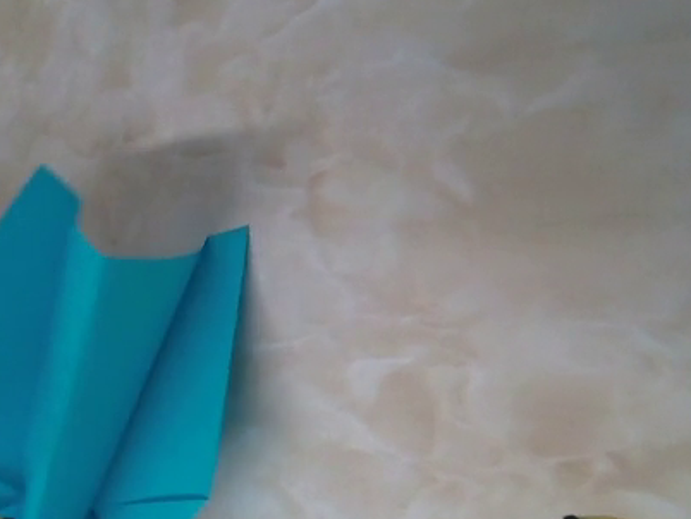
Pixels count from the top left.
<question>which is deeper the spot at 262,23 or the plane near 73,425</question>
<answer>The spot at 262,23</answer>
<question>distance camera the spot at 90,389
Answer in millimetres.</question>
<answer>Roughly 212 mm</answer>
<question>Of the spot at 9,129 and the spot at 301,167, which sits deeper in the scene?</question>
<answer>The spot at 9,129</answer>
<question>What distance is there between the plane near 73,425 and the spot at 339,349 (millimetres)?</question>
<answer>Roughly 90 mm</answer>
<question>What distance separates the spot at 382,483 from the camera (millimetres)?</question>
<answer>Roughly 204 mm</answer>
